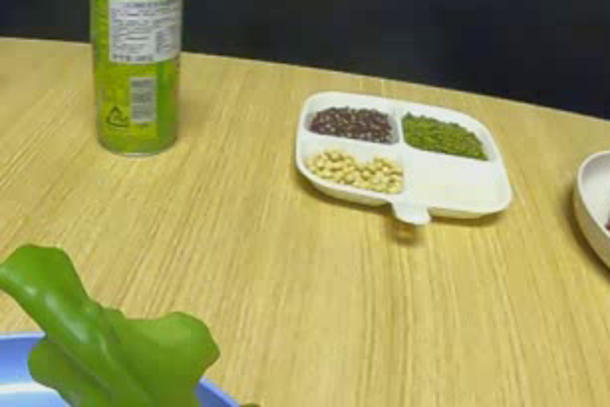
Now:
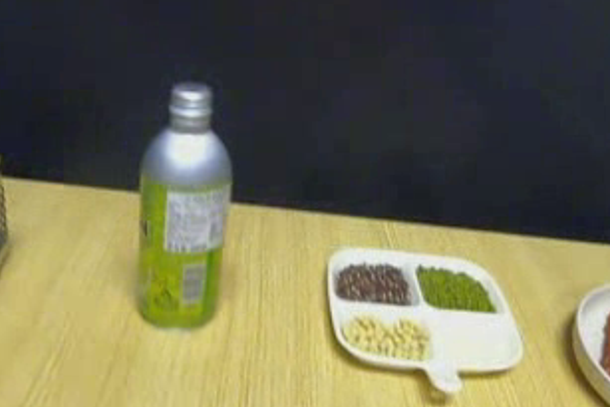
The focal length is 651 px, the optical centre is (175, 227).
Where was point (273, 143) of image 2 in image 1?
[263, 2]
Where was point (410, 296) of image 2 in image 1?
[390, 137]
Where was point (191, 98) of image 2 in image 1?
out of view
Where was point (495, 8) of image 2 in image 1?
out of view
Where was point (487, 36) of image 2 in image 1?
out of view
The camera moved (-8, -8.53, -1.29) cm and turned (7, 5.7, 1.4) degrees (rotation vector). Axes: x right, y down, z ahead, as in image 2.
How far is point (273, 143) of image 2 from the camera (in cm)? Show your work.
Match in image 1: (263, 2)
Lens distortion: too large to triangulate
Estimated depth ≈ 72.4 cm
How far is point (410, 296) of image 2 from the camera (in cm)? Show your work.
Match in image 1: (390, 137)
Lens distortion: too large to triangulate
Estimated depth ≈ 50.9 cm
